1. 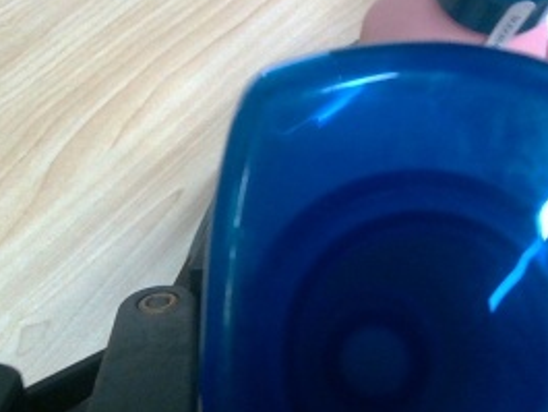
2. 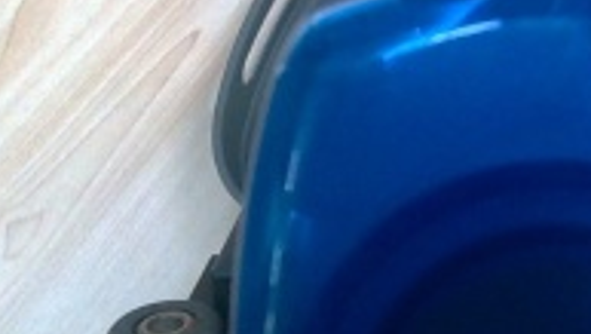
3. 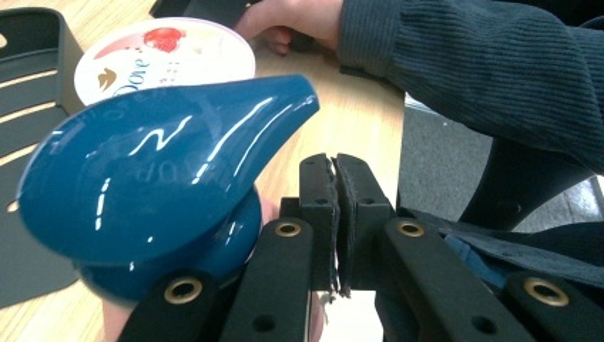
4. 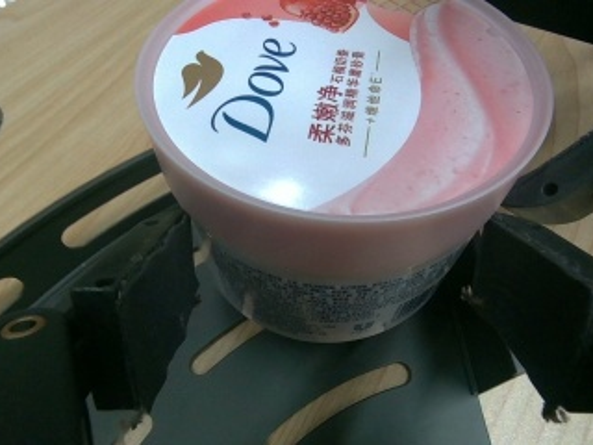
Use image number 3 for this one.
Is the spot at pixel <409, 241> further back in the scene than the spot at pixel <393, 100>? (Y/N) N
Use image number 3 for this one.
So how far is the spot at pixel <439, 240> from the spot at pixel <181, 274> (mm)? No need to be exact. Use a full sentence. Going straight from the spot at pixel <439, 240> to the spot at pixel <181, 274> covers 56mm.
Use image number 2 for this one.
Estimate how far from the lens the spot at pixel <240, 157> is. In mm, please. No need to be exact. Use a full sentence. Seen from the camera, the spot at pixel <240, 157> lies at a depth of 245mm.
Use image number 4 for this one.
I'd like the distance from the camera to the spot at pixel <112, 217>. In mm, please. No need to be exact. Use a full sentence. From where the picture was taken, the spot at pixel <112, 217> is about 176mm away.
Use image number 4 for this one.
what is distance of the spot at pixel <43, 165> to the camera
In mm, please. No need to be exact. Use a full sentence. The photo places the spot at pixel <43, 165> at a depth of 211mm.
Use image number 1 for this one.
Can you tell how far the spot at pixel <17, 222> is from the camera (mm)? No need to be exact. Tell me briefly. The spot at pixel <17, 222> is at a depth of 244mm.
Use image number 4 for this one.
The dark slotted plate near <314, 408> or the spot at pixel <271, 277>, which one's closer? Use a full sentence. Between the spot at pixel <271, 277> and the dark slotted plate near <314, 408>, the one closer to the camera is the spot at pixel <271, 277>.
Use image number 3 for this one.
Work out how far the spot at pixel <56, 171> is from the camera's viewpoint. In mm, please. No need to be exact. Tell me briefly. The spot at pixel <56, 171> sits 58mm from the camera.
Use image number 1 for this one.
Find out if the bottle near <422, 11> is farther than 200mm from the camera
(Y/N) N
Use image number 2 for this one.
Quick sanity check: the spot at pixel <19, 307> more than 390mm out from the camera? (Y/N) N
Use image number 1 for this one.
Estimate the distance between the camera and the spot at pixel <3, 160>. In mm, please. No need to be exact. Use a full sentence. From where the picture was taken, the spot at pixel <3, 160> is about 255mm away.
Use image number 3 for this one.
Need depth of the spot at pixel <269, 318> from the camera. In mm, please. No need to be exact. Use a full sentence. The camera sees the spot at pixel <269, 318> at a depth of 50mm.
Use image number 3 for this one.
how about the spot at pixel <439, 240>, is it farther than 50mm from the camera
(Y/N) Y
